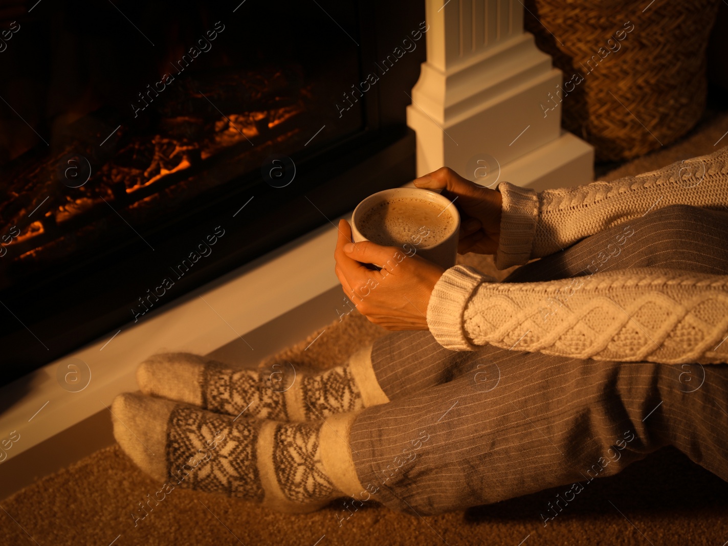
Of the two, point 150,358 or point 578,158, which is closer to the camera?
point 150,358

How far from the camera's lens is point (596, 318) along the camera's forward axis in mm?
687

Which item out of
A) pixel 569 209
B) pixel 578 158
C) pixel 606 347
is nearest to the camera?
pixel 606 347

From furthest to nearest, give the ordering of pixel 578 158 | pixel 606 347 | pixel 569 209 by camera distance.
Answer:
pixel 578 158, pixel 569 209, pixel 606 347

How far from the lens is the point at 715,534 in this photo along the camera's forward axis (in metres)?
0.94

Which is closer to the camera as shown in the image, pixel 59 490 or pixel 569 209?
pixel 569 209

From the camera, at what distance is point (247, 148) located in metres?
1.23

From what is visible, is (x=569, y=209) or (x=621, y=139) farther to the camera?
(x=621, y=139)

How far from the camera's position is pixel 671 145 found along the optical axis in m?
1.60

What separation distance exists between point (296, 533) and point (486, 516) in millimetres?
288

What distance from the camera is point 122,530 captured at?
1.02 meters

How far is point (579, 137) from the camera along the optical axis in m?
1.55

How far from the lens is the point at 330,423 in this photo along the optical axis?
2.98 feet

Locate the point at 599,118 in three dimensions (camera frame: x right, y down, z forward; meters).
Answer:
(0.54, -0.36, 1.51)

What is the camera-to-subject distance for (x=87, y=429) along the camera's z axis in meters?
1.10

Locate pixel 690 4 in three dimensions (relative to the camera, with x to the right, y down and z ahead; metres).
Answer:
(0.68, -0.56, 1.35)

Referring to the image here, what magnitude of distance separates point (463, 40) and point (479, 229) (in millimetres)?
500

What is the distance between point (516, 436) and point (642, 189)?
37 centimetres

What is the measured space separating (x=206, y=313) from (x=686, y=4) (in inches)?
45.2

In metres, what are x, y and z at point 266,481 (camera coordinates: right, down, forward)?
(-0.14, 0.30, 0.95)

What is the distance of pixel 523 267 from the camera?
934mm

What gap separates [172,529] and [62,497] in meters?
0.20

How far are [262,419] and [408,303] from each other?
1.23 feet
